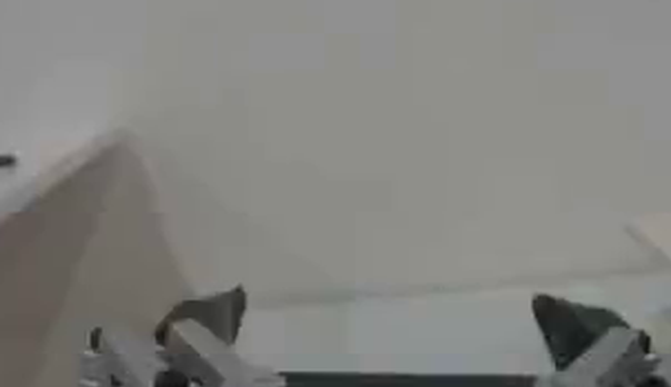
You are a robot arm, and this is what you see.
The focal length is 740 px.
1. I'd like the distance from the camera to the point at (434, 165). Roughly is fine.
71 centimetres
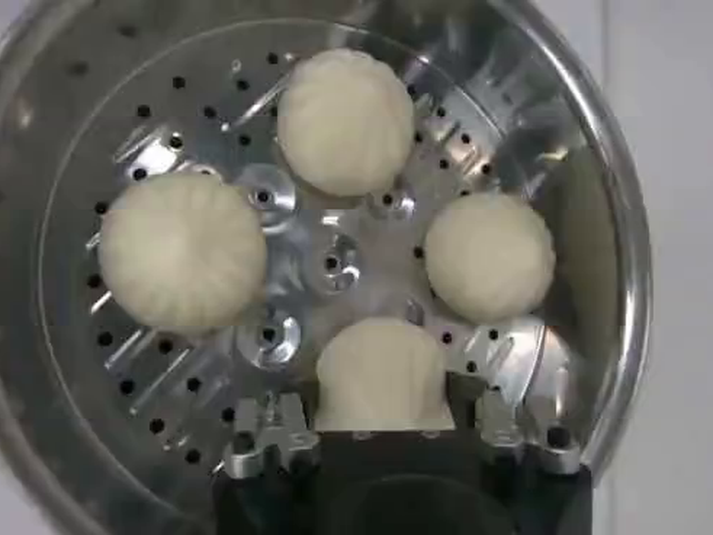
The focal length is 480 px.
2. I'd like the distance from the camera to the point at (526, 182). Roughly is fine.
28 centimetres
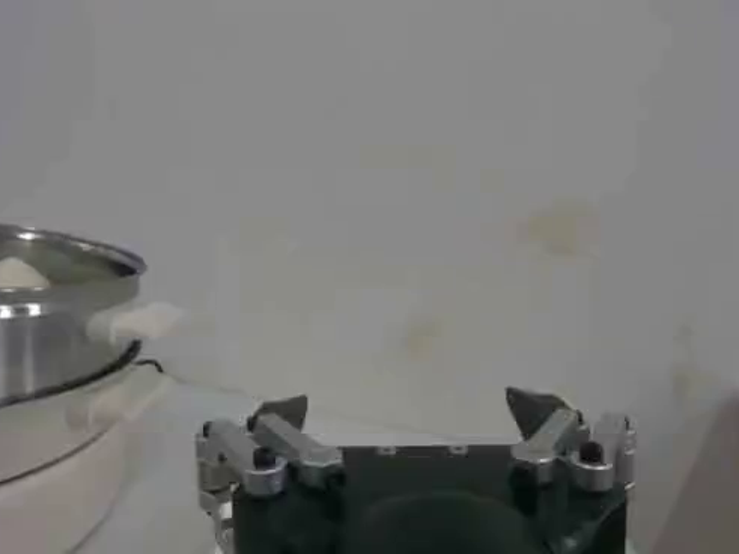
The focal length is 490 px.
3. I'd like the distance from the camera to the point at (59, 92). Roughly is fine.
71 centimetres
